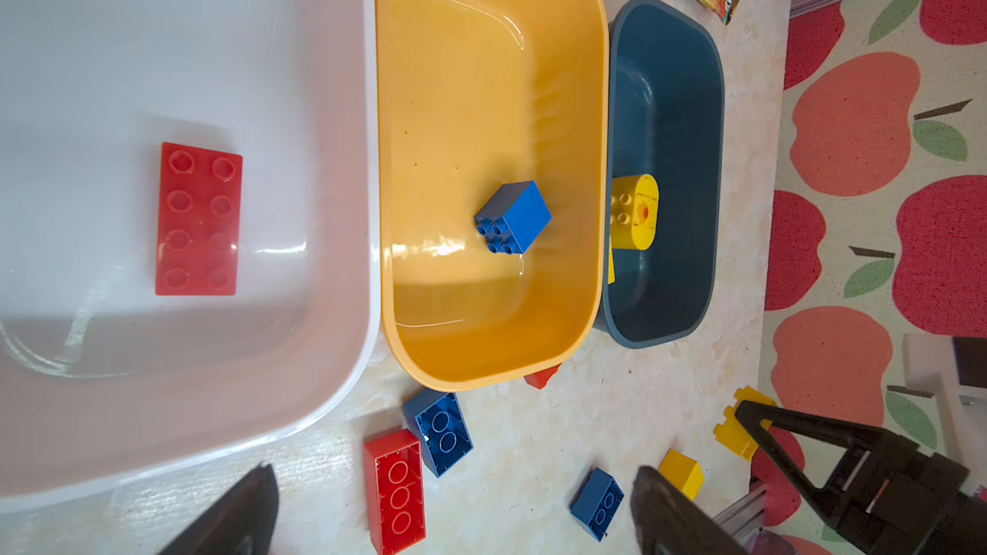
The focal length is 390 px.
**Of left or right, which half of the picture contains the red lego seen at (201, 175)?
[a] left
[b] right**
[a]

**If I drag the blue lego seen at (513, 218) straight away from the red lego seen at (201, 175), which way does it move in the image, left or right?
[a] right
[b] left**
[a]

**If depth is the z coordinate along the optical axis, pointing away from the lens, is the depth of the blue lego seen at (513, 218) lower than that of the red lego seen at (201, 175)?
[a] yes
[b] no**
[b]

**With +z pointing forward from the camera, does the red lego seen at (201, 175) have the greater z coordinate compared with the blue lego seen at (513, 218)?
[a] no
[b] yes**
[a]

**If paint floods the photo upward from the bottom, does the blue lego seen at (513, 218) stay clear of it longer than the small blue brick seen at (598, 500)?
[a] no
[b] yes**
[b]

